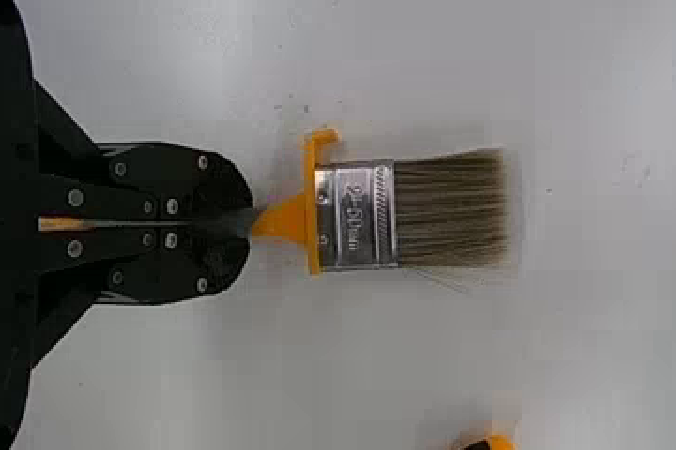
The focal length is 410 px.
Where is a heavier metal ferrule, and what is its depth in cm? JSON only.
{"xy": [355, 197], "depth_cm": 18.0}
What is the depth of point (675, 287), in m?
0.220
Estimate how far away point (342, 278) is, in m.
0.209
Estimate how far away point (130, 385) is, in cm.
21.0
